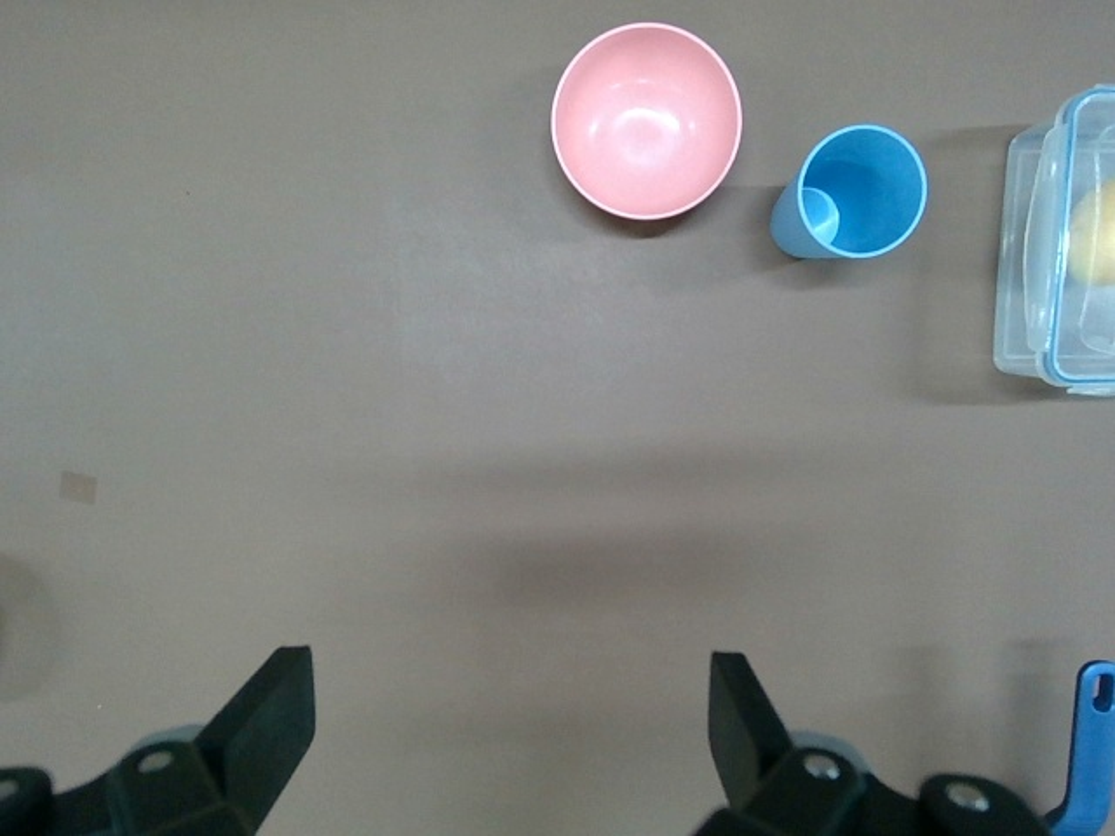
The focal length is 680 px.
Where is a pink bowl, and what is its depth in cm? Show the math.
Position in the image: (648, 112)
Endpoints: (577, 189), (714, 52)
Apparent size = √((714 - 577)² + (189 - 52)²) = 194 px
True size ≈ 13.2 cm
Depth = focal length × true size / apparent size = 680 × 13.2 / 194 = 46.3 cm
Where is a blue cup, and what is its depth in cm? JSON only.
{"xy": [854, 201], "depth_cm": 49.9}
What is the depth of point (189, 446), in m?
0.55
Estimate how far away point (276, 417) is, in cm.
55.0
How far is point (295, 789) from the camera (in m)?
0.58
